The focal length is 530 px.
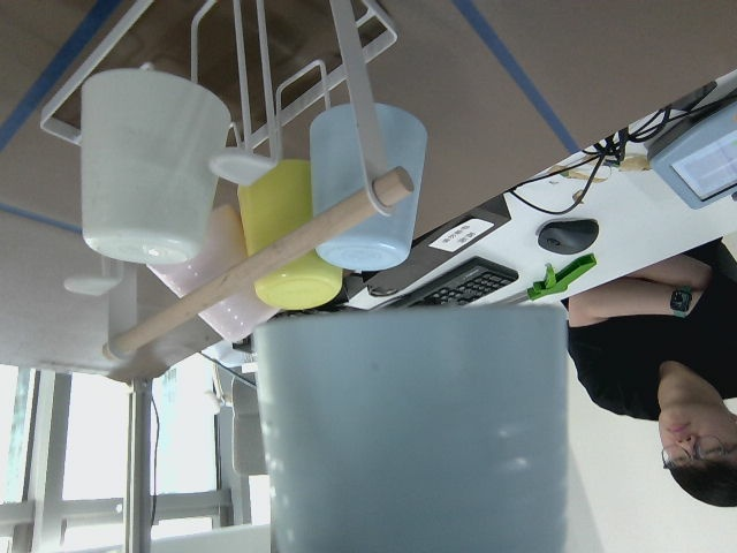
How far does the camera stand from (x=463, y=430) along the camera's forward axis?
0.090 meters

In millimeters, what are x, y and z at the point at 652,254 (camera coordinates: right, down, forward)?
(568, -42, 1070)

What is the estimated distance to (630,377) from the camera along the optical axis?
1.324 metres

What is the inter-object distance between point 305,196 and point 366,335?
269 millimetres

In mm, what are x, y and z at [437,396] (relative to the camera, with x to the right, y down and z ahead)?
(11, 20, 88)

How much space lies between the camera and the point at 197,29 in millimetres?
327

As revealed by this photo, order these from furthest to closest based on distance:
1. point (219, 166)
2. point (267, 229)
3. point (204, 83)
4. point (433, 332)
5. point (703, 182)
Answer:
point (703, 182) → point (204, 83) → point (267, 229) → point (219, 166) → point (433, 332)

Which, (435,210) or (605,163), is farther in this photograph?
(605,163)

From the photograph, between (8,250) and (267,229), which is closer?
(267,229)

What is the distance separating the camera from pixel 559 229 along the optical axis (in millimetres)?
874

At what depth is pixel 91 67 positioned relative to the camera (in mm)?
345

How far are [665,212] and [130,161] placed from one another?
0.907 metres

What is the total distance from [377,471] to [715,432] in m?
1.335

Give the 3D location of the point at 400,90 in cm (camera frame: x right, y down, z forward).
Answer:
(2.4, -14.5, 42.0)

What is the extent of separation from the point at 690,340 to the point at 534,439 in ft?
4.574

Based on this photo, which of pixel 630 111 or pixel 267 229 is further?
pixel 630 111

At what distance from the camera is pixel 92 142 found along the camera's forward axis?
25.8 cm

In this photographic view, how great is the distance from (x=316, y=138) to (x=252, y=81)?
4.14 inches

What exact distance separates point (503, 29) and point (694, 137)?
1.413 feet

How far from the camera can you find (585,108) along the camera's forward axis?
476 millimetres

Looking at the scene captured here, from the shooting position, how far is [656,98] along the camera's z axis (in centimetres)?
47.9

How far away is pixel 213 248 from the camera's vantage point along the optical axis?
14.11 inches

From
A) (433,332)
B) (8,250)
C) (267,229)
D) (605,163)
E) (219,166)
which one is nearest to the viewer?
(433,332)
